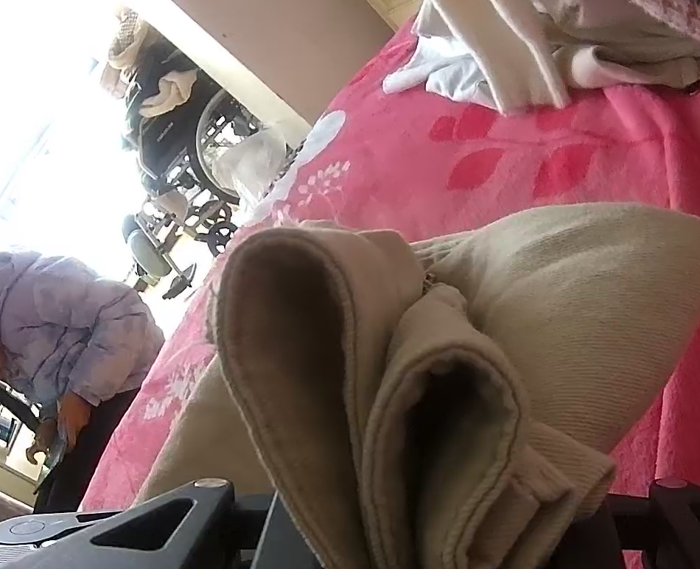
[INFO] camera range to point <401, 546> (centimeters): 6.2
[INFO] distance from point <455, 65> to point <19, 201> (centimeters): 276.4
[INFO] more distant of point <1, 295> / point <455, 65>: point <1, 295>
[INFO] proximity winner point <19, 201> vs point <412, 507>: point <412, 507>
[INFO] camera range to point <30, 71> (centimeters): 251.2
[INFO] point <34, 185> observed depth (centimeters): 254.1
